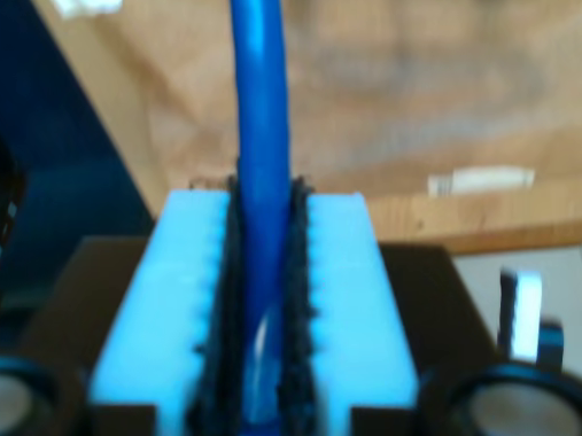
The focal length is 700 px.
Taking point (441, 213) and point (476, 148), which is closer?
point (476, 148)

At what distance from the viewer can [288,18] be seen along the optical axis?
1.483ft

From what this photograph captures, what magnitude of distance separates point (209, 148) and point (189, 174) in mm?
32

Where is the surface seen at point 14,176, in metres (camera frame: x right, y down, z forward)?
(-0.243, -0.037, 0.615)

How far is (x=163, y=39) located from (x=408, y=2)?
16.2 cm

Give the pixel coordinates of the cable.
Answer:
(260,113)

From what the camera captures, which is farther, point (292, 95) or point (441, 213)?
point (441, 213)

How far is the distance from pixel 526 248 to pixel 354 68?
176.3 centimetres

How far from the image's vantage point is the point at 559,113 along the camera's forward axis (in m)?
0.49

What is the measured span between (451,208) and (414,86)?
0.829ft

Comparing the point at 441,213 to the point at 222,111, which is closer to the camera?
the point at 222,111

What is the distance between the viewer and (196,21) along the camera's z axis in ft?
1.50

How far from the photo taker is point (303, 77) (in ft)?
1.58

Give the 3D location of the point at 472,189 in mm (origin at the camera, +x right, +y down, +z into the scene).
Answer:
(142, -22, 552)

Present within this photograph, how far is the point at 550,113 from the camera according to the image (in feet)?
1.62

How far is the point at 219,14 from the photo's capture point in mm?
452

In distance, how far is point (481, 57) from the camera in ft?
1.53

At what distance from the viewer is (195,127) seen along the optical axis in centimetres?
51.5
